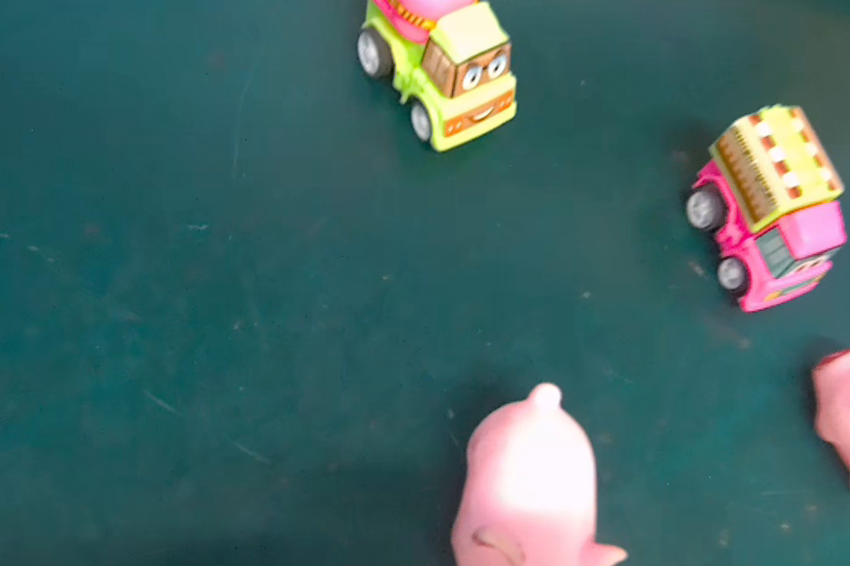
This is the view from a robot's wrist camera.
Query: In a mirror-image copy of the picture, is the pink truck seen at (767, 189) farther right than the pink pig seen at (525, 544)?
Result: No
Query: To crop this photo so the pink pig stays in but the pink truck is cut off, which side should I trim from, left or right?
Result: Right
